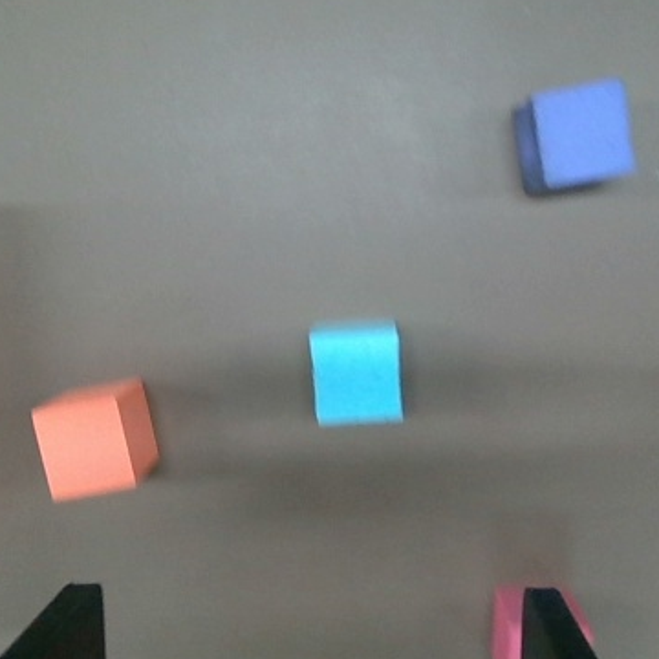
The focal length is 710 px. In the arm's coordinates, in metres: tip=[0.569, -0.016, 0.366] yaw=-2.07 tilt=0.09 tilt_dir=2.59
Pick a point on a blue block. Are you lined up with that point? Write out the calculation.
Blue block: pixel (352, 354)
Spot straight below the gripper: (347, 347)
Error right in the image: about 0.003 m
Error up in the image: about -0.005 m
Image right, in the arm's axes = (cos(yaw), sin(yaw)) = (cos(-2.07), sin(-2.07)) = (-0.479, -0.878)
Image up, in the arm's axes = (-sin(yaw), cos(yaw)) = (0.878, -0.479)
Move = error right * image right + error up * image up = 0.003 * (-0.479, -0.878) + (-0.005) * (0.878, -0.479) = (-0.006, 0.000) m
Goal = tip + move = (0.569, -0.016) + (-0.006, 0.000) = (0.563, -0.016) m
Distance to move = sqrt((-0.006)^2 + 0.000^2) = 0.006 m
Lined up (within 0.02 m)? 0.006 < 0.02, so yes
